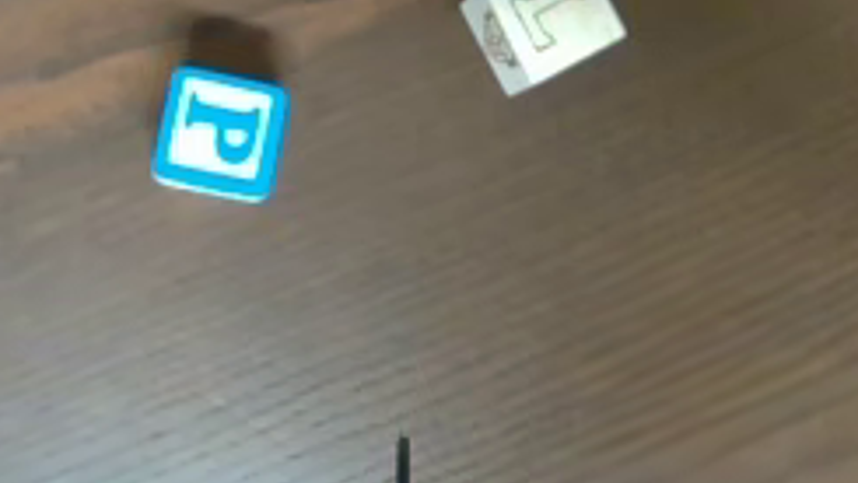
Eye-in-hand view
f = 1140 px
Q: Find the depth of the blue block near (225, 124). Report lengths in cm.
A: 29.3
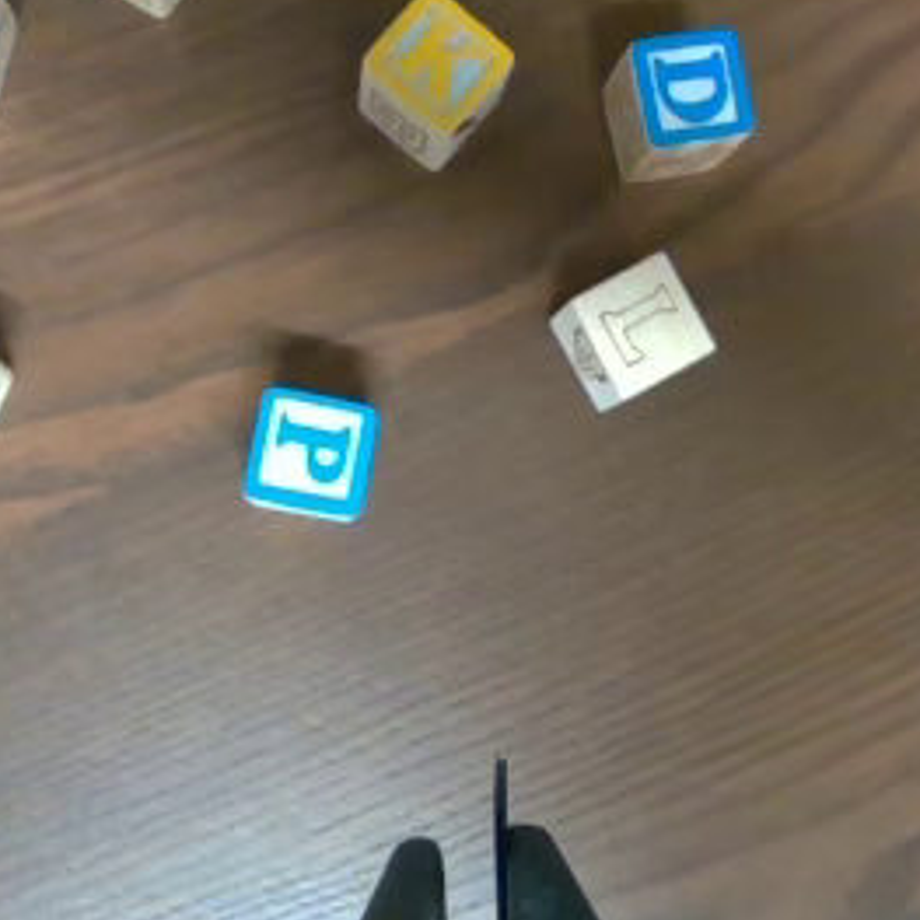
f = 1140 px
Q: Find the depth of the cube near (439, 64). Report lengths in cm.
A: 30.3
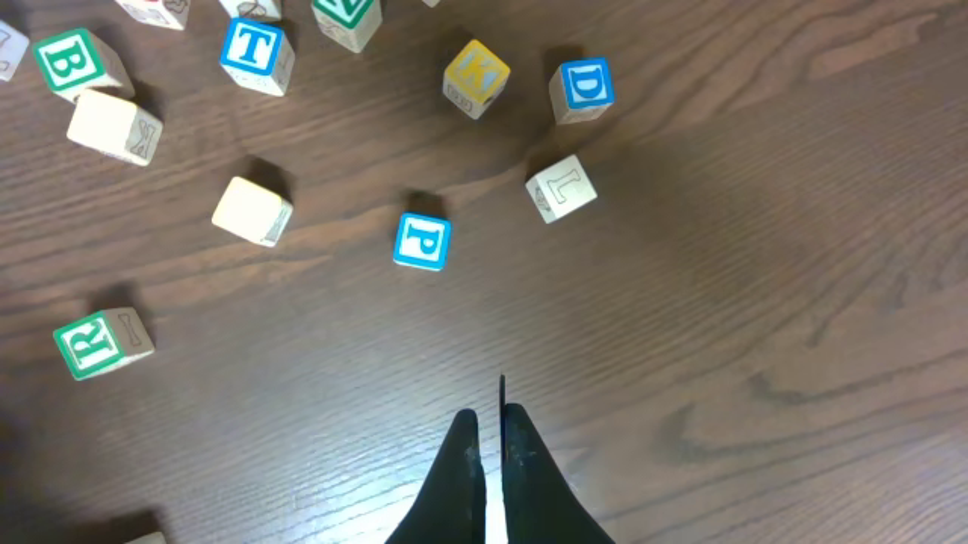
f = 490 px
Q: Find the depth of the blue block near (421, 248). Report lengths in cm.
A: 29.2
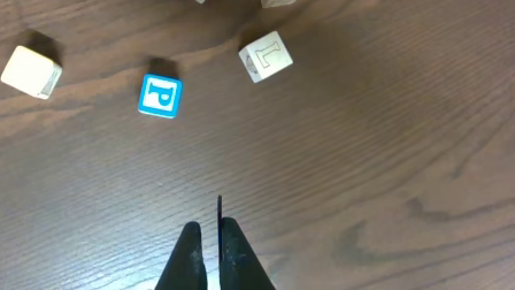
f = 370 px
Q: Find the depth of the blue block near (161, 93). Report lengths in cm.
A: 29.3
